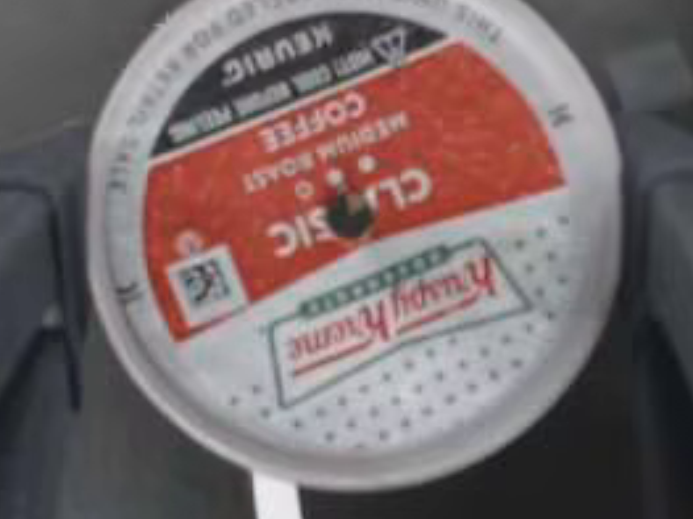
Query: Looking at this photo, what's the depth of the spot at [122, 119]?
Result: 12.2 cm
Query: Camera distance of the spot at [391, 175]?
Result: 11.9 cm
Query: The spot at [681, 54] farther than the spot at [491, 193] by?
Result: 29.1 cm
